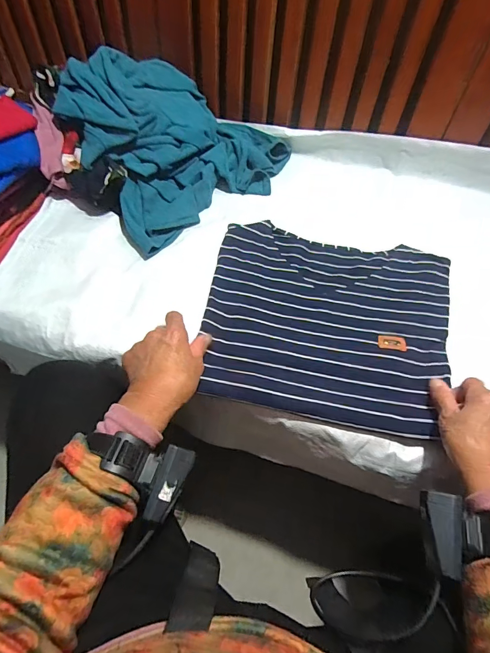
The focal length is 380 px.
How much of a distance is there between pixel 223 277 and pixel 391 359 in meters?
0.253

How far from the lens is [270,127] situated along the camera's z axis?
0.676m

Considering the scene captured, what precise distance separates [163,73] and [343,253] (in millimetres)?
427

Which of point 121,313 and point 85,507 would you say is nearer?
point 85,507

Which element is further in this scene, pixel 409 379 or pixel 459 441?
pixel 409 379

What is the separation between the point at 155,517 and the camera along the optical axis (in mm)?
342

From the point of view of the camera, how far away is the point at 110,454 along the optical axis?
0.331 metres

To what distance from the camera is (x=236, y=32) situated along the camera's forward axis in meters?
0.586

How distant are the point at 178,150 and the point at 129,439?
473mm

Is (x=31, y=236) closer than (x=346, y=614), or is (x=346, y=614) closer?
(x=346, y=614)

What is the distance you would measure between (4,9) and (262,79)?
47.9cm

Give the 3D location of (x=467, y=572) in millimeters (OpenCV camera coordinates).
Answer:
(193, 214, 327)

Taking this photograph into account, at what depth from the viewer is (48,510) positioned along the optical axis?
0.296 m

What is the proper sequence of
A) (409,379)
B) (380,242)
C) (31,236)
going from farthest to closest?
(380,242), (31,236), (409,379)

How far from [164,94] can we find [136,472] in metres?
0.582

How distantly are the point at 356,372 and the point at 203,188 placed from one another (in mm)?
368

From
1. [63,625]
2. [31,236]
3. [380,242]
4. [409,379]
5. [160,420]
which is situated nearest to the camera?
[63,625]

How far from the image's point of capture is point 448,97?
0.560 meters

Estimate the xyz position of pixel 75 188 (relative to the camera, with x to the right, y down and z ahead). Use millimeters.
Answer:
(-264, -214, 587)

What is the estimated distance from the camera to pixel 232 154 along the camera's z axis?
2.090 feet

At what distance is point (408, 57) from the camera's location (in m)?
0.544

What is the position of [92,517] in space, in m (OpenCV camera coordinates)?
(-0.124, 0.155, 0.307)

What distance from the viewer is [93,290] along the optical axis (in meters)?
0.534
